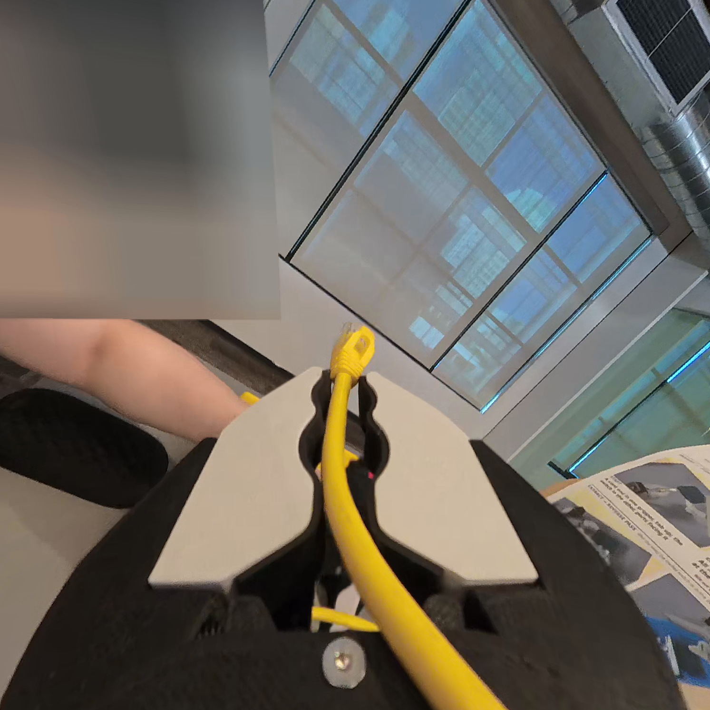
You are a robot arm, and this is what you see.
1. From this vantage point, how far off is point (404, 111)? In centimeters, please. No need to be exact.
It's 279 centimeters away.
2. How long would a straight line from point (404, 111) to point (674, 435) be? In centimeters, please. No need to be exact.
About 429 centimeters, straight-line.
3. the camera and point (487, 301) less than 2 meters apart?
no
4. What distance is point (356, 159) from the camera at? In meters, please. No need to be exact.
That's 2.83 meters.
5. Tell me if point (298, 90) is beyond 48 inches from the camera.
yes
